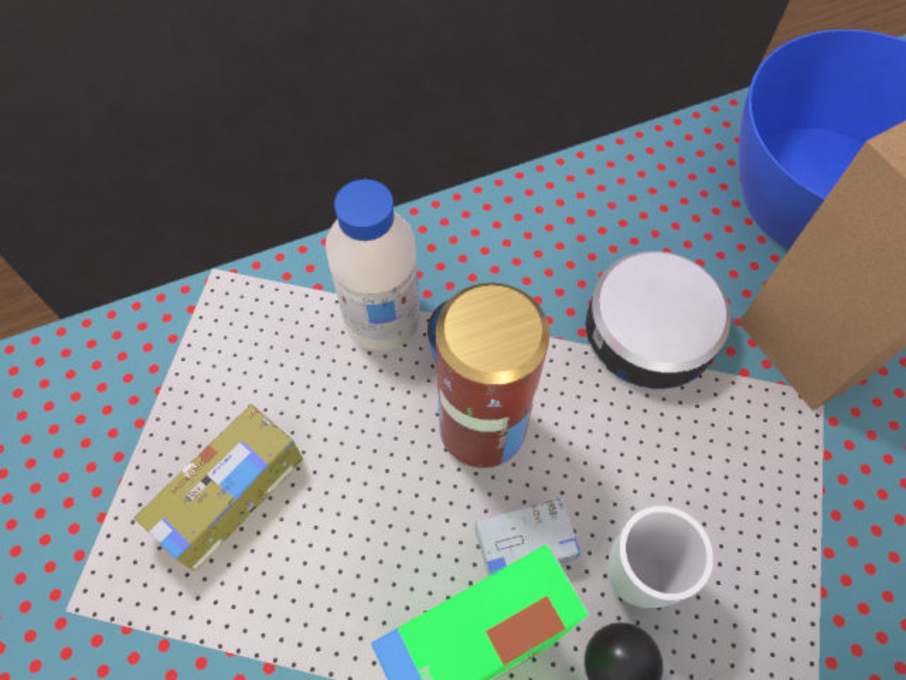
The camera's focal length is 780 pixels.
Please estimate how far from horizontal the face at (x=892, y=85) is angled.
77°
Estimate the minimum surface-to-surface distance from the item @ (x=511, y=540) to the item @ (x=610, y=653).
4 cm
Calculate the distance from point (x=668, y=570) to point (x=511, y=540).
9 cm
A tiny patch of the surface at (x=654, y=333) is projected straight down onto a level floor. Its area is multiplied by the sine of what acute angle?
90°
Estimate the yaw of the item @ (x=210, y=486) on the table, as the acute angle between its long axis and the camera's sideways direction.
50°
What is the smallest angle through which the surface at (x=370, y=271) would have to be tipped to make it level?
64°
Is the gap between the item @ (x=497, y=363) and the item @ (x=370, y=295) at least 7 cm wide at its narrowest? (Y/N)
N
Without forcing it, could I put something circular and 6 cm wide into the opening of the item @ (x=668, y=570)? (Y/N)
N
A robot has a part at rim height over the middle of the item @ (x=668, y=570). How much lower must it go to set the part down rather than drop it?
7 cm
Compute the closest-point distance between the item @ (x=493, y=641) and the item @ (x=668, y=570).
4 cm
